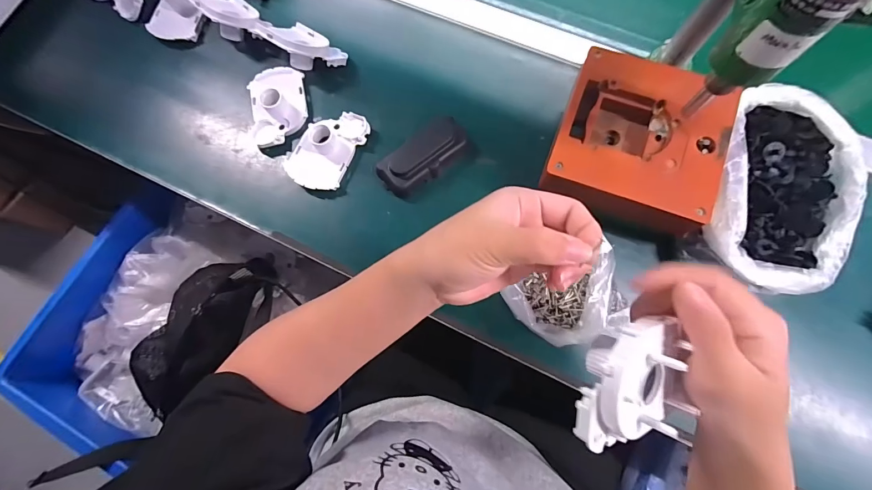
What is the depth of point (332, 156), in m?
0.420
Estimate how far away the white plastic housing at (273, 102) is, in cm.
44.8
